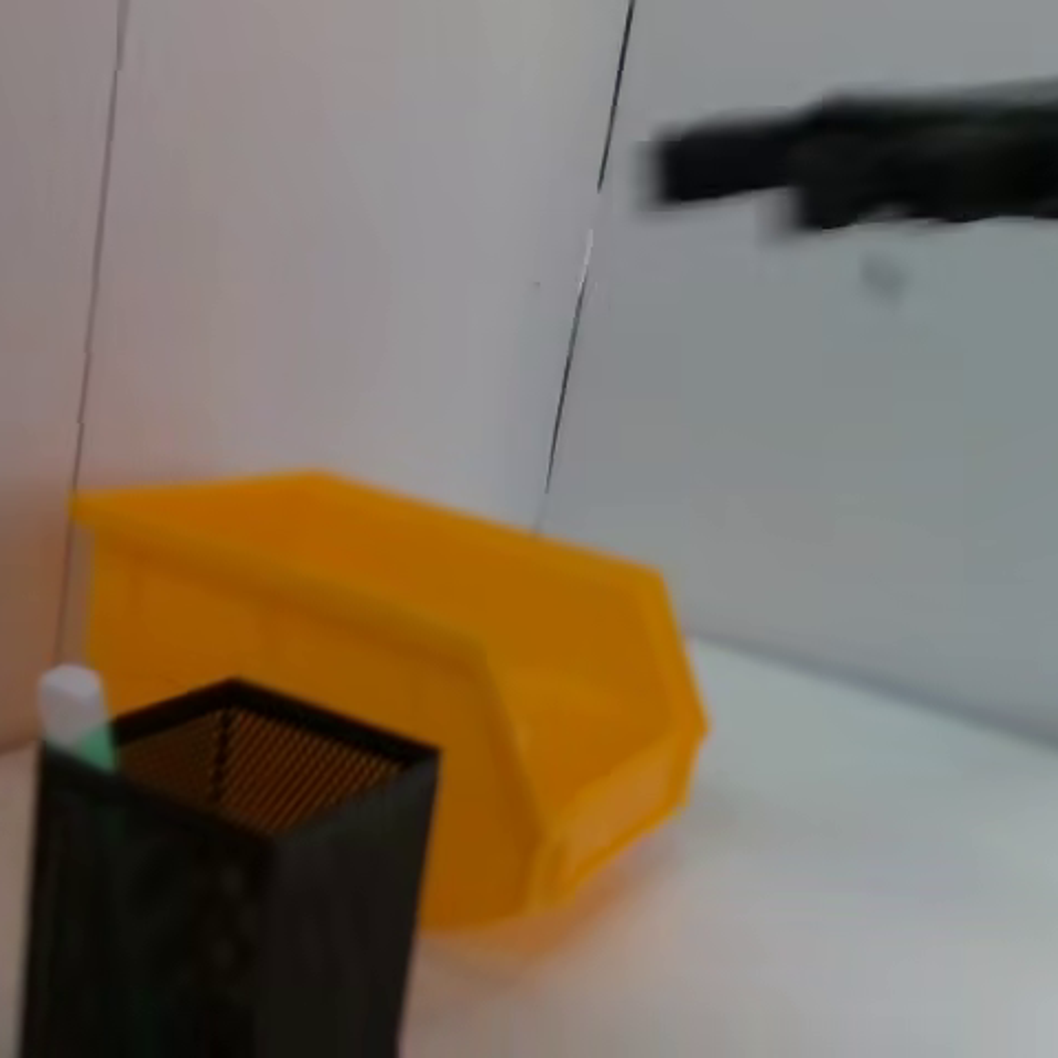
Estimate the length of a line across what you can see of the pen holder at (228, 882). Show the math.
Actual span ≈ 9.4 cm
Edges: (33, 864), (418, 883)
Span in the image = sqrt((418 - 33)^2 + (883 - 864)^2) = 385 px
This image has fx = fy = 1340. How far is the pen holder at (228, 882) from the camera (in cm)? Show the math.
Distance from the camera = focal length * actual span / span in the image = 1340 * 9.4 / 385 = 32.7 cm
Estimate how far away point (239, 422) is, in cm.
63.6
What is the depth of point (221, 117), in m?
0.58
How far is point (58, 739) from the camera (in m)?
0.32
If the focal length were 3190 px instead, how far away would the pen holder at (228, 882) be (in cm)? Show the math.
Distance from the camera = focal length * actual span / span in the image = 3190 * 9.4 / 385 = 77.9 cm
